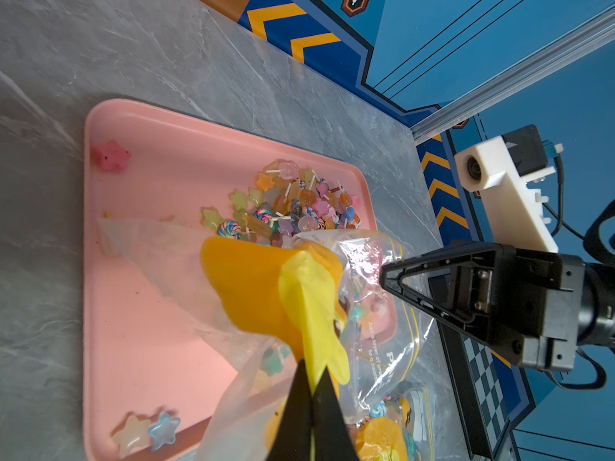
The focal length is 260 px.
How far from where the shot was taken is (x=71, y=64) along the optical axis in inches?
8.55

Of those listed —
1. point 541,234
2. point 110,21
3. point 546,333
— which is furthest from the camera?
point 110,21

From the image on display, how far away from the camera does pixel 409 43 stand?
0.48 m

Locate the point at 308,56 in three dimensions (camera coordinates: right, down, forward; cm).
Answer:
(0.3, -30.1, 47.3)

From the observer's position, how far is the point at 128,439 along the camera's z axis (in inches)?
7.01

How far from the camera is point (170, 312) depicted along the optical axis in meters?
0.21

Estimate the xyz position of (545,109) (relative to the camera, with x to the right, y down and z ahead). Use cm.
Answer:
(54.4, -25.9, 57.2)

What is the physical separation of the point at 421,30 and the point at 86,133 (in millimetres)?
536

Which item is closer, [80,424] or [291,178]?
[80,424]

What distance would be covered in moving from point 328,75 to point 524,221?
0.47 m

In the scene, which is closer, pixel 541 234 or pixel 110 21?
pixel 541 234

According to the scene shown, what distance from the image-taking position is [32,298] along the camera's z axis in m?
0.17

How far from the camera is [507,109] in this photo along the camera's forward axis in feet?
2.05

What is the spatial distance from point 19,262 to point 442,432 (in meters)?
0.58

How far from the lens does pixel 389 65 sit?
0.53 metres

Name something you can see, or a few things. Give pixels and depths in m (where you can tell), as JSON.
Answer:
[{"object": "tray", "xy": [152, 319], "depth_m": 0.205}, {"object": "bag", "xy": [271, 286]}]

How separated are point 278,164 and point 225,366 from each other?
8.73 inches

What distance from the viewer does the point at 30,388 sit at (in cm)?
16.0
